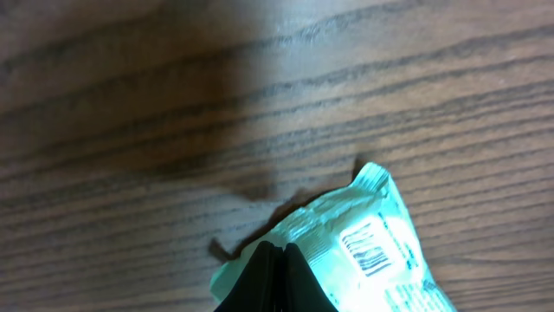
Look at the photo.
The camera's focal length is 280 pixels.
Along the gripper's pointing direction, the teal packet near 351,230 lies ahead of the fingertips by 9 mm.
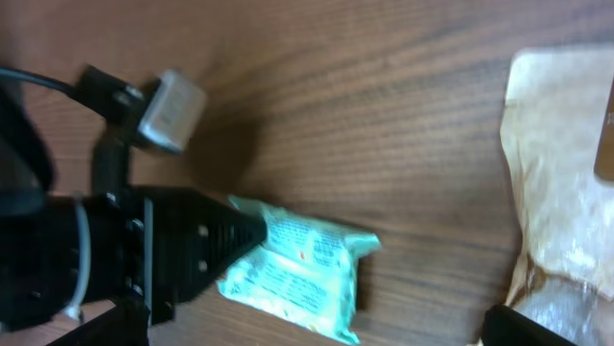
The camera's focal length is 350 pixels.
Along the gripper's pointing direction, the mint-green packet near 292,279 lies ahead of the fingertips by 130 mm.
